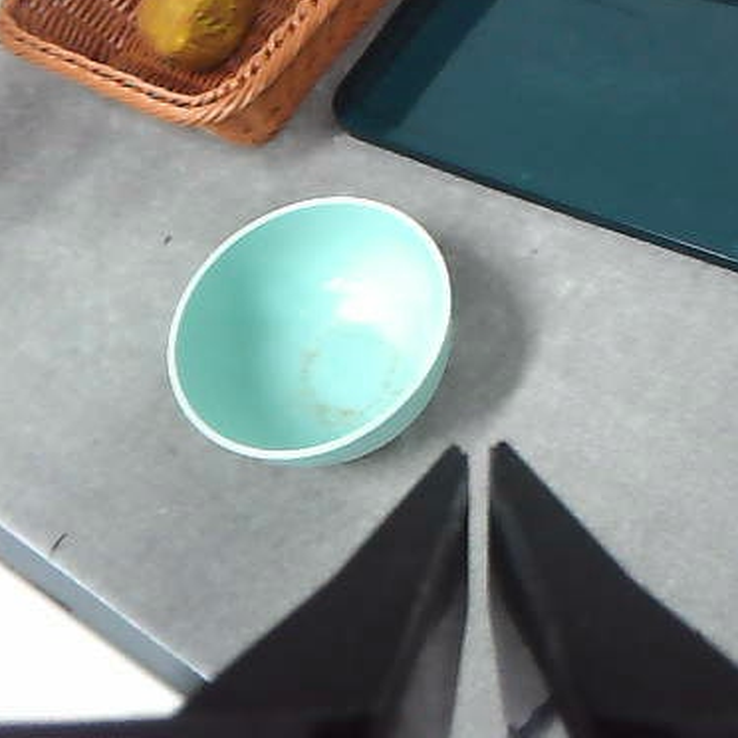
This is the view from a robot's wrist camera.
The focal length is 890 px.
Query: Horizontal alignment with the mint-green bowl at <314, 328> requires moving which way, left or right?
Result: Should be left.
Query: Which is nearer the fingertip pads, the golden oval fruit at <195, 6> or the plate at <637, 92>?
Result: My pick is the plate.
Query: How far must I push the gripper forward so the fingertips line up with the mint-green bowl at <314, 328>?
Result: About 27.7 centimeters.
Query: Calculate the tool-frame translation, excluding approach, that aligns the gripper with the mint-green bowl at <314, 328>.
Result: The gripper should go 7.6 centimeters left and 11.1 centimeters down.
